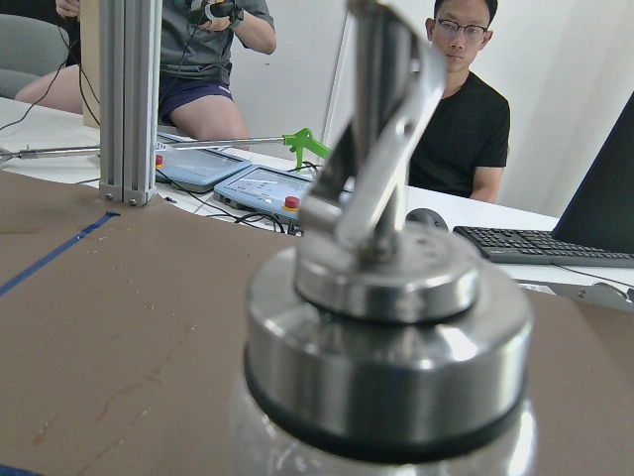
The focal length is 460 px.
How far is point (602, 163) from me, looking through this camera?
Around 0.628 m.
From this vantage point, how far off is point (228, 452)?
About 0.310 m from the camera.
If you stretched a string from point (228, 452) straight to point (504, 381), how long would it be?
Just about 0.198 m.
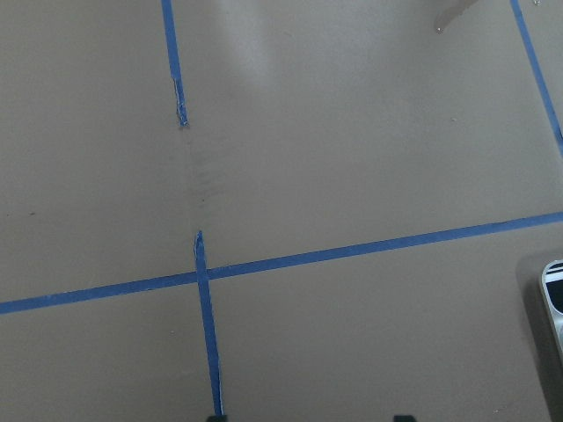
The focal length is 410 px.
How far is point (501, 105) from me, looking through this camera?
Around 0.450 m.
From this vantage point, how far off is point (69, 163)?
About 0.391 m from the camera.
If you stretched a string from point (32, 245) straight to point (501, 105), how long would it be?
Just about 0.499 m.
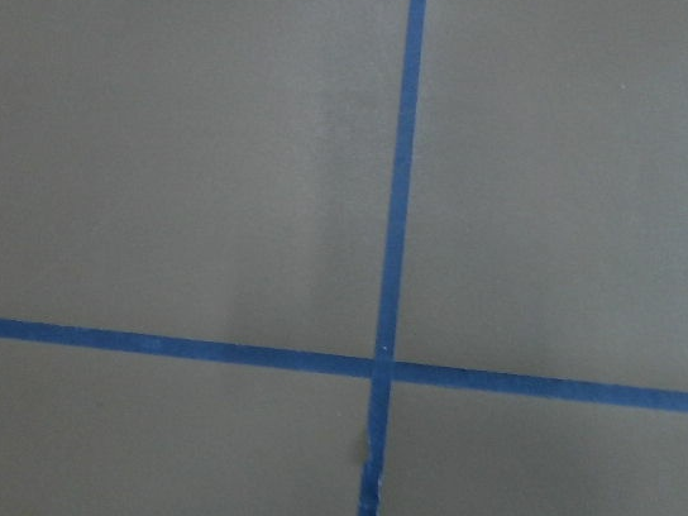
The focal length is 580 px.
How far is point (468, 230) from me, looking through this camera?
Around 0.323 m.
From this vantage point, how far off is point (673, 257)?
About 0.319 m from the camera.
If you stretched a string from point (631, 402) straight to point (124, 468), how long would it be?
Just about 0.254 m.
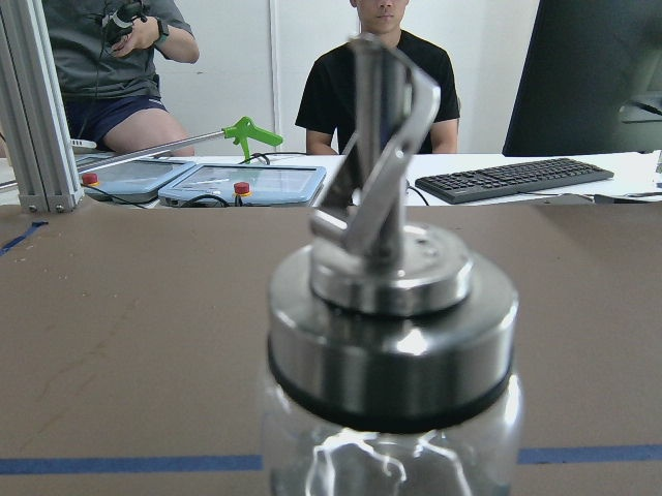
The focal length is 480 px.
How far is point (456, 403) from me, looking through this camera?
Around 0.183 m.
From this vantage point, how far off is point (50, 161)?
About 0.559 m from the camera.
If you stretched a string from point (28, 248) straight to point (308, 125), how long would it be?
Just about 1.178 m.
